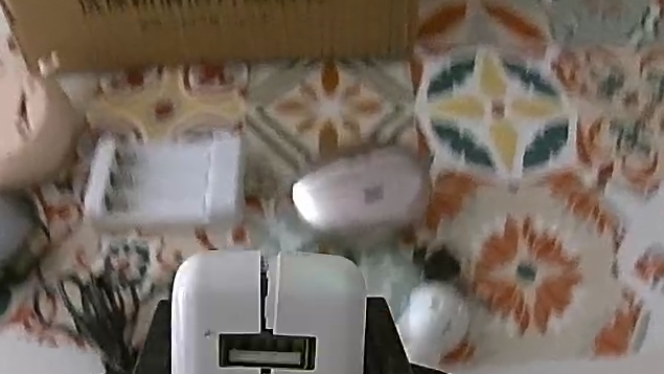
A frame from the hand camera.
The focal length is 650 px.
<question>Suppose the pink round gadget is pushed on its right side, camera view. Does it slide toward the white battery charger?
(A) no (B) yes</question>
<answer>(A)</answer>
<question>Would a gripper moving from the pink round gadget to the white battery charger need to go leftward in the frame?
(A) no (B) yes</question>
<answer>(A)</answer>
